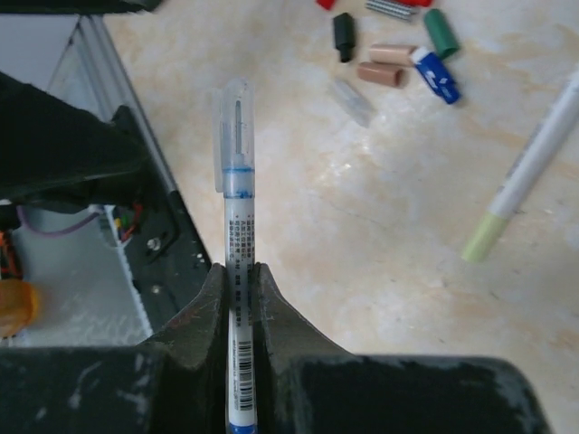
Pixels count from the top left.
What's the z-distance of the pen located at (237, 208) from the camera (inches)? Approximately 5.4 in
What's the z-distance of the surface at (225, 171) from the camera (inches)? Approximately 5.5 in
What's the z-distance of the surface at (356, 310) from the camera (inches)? Approximately 11.3 in
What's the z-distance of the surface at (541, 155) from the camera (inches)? Approximately 8.7 in
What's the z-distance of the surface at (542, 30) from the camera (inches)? Approximately 8.9 in
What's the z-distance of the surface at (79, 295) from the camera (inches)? Approximately 20.9 in
